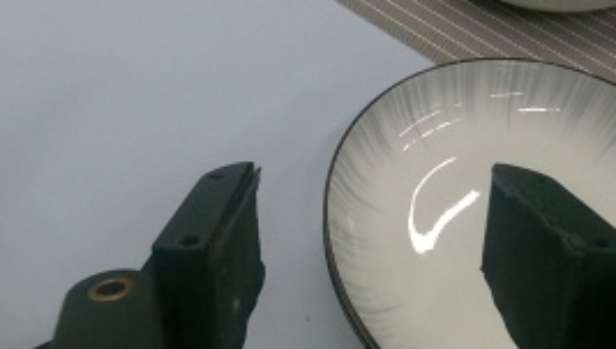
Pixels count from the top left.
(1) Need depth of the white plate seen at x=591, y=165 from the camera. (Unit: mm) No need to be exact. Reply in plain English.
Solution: Around 240 mm.
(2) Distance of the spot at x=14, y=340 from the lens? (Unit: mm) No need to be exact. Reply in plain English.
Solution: 209 mm.
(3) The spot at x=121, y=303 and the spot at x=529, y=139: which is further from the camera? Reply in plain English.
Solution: My answer is the spot at x=529, y=139.
